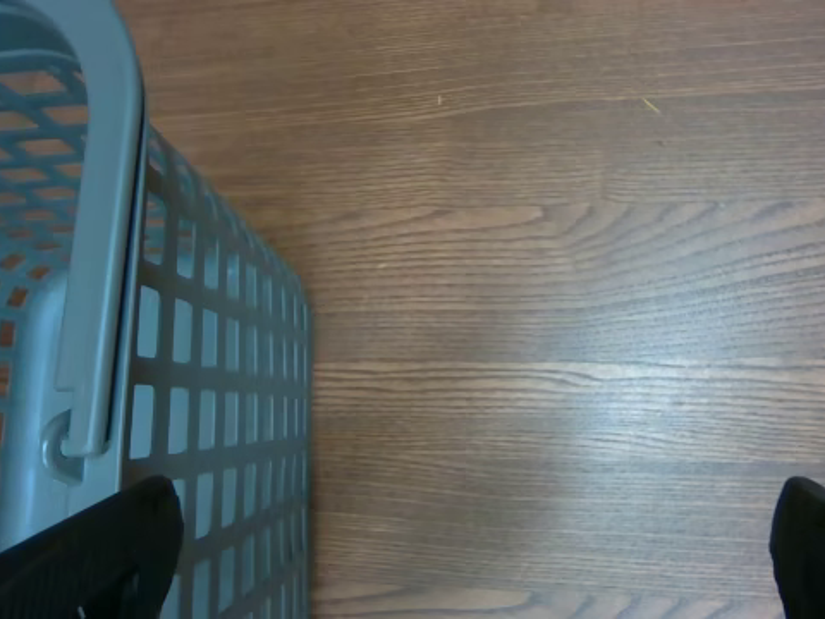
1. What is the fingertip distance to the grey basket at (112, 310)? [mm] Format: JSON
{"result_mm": 123}
